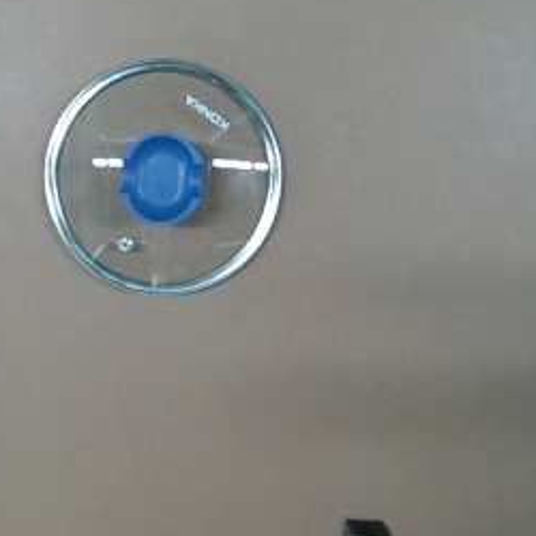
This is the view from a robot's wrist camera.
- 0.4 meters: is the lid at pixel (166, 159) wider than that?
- No.
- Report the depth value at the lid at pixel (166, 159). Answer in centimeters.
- 55.7 centimeters.
